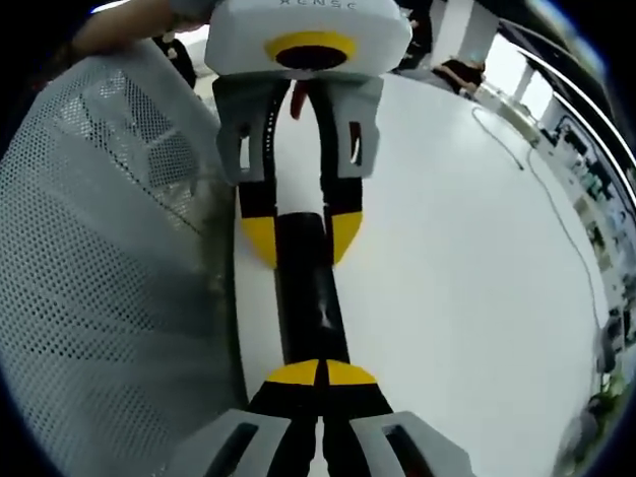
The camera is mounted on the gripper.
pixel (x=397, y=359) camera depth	5 in
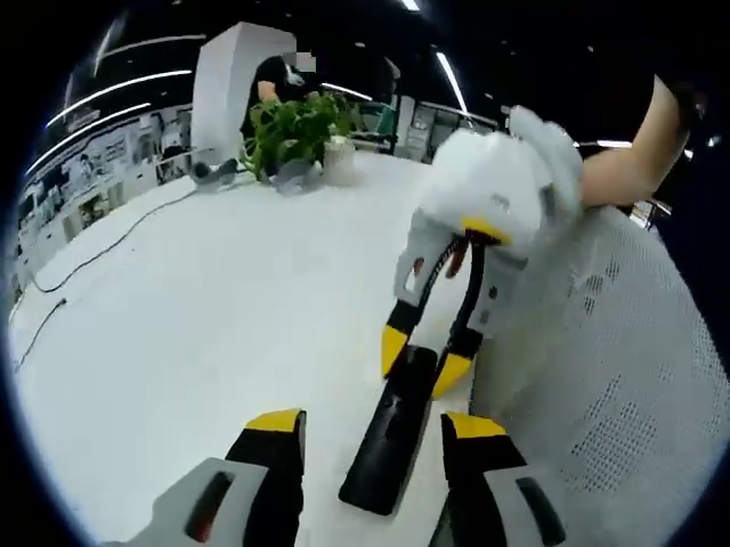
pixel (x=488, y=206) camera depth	4 in
